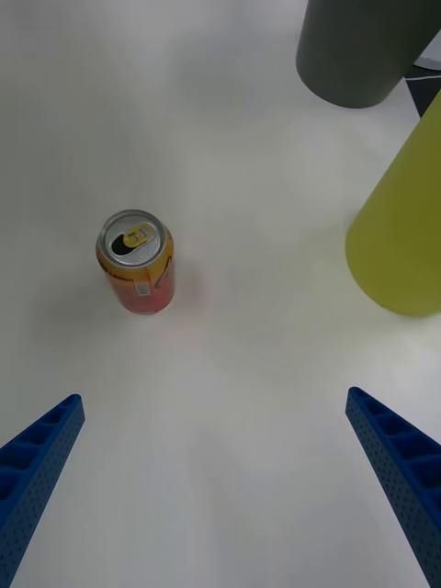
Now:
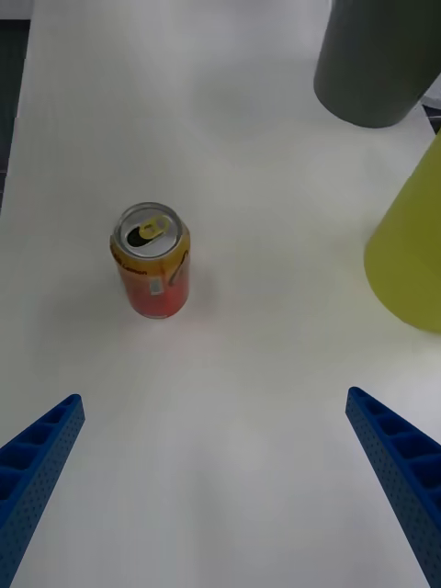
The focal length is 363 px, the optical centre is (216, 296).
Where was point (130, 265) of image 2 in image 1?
[117, 273]
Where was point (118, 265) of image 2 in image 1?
[105, 272]
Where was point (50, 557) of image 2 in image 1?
[58, 540]
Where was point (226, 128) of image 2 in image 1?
[207, 113]
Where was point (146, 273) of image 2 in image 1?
[132, 280]
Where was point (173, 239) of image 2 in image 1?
[156, 246]
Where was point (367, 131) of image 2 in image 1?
[349, 112]
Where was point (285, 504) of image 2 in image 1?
[271, 483]
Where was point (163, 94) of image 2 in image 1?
[142, 77]
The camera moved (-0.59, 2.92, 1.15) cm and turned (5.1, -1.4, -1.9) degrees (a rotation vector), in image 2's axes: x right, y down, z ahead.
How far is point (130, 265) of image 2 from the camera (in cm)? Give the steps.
In image 1: (117, 273)
Lens distortion: small
Corrected for the turn = (117, 273) rotated by (-5.1, 1.4, 1.9) degrees = (127, 302)
Disparity in y = 302 - 265 = 37 px
Pixels from centre = 302 - 296 = 6 px
Depth = (focal length * move down - pixels from centre * move ahead) / disparity = (363 * 2.92 - 6 * 1.15) / 37 = (1059.96 - 6.9) / 37 = 1053.06 / 37 = 28.5 cm
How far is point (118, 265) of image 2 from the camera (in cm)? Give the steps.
In image 1: (105, 272)
Lens distortion: small
Corrected for the turn = (105, 272) rotated by (-5.1, 1.4, 1.9) degrees = (115, 301)
Disparity in y = 301 - 265 = 36 px
Pixels from centre = 301 - 296 = 5 px
Depth = (focal length * move down - pixels from centre * move ahead) / disparity = (363 * 2.92 - 5 * 1.15) / 36 = (1059.96 - 5.75) / 36 = 1054.21 / 36 = 29.3 cm
